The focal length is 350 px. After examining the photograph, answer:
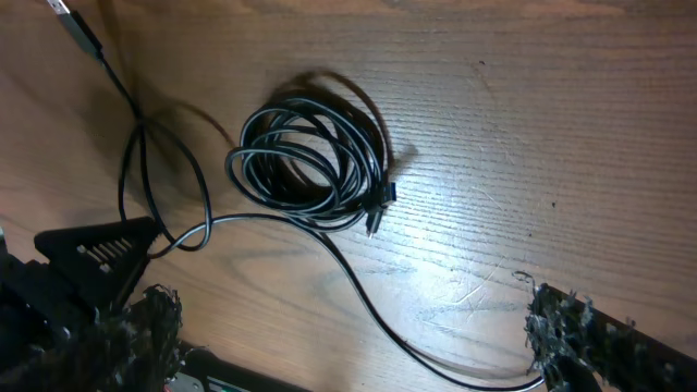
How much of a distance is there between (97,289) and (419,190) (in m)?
0.223

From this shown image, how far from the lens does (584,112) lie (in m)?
0.189

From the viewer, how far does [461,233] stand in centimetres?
24.6

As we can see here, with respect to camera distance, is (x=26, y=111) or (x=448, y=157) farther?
(x=26, y=111)

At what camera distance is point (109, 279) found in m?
0.238

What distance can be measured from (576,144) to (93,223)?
461 millimetres

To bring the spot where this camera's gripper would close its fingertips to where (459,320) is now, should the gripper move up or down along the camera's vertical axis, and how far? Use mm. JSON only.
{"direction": "down", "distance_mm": 66}

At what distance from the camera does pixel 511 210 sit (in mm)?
227

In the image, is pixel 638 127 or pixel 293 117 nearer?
pixel 638 127

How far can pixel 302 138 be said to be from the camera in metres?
0.254

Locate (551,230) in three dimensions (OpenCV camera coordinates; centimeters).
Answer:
(13.1, 2.3, 22.4)

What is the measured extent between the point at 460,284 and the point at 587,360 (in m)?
0.197

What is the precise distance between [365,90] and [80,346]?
0.638 ft

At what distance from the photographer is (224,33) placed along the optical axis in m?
0.238

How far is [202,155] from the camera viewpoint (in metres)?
0.293

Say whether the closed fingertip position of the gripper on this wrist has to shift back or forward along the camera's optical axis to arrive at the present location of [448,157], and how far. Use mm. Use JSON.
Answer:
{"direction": "forward", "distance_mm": 130}

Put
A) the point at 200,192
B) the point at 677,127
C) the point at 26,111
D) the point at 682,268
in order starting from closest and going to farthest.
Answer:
the point at 677,127 < the point at 682,268 < the point at 200,192 < the point at 26,111

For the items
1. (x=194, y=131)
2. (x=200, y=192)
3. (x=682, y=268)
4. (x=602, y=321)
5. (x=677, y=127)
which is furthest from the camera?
(x=200, y=192)

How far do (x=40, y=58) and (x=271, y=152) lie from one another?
243 mm

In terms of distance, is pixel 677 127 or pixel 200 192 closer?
pixel 677 127

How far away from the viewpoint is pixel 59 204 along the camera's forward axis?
0.397 m

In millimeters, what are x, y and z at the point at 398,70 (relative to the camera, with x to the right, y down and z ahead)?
(32, -74, 212)

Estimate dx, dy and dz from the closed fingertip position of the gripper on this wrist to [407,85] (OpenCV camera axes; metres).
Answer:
(0.038, -0.101, 0.119)

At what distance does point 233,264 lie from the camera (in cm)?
34.2

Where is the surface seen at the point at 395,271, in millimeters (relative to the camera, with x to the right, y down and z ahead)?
(40, 61, 280)

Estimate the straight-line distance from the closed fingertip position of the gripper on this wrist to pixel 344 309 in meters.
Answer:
0.235

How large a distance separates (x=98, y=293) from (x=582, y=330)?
0.263 m
